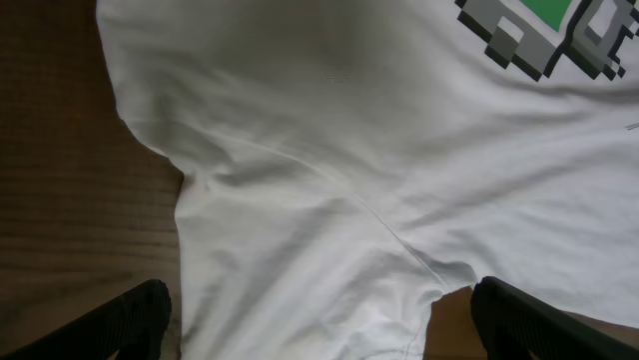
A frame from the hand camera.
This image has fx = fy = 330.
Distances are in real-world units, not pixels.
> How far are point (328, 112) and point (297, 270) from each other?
94 mm.
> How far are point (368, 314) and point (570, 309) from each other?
168 mm.
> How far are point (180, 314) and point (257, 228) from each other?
65 mm.
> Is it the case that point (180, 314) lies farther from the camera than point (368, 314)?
No.
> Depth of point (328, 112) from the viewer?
180 mm.
